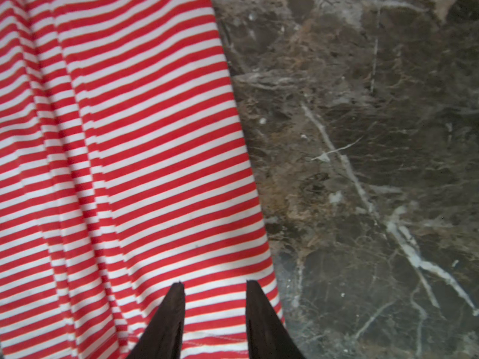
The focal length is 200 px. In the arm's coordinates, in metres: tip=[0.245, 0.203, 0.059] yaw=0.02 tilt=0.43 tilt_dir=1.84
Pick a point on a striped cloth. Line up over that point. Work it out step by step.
Striped cloth: pixel (90, 127)
Where the gripper would land: (220, 254)
Offset right in the image ≈ -0.086 m
Offset up in the image ≈ 0.080 m
Image right, in the arm's axes = (cos(yaw), sin(yaw)) = (cos(0.02), sin(0.02)) = (1.000, 0.020)
Image up, in the arm's axes = (-sin(yaw), cos(yaw)) = (-0.020, 1.000)
Move = offset right × image right + offset up × image up = -0.086 × (1.000, 0.020) + 0.080 × (-0.020, 1.000) = (-0.088, 0.078) m
New position = tip + move = (0.245, 0.203) + (-0.088, 0.078) = (0.157, 0.281) m
Distance to move = √((-0.088)² + 0.078²) = 0.118 m
Lined up before the move (within 0.02 m)? 0.118 ≥ 0.02, so no
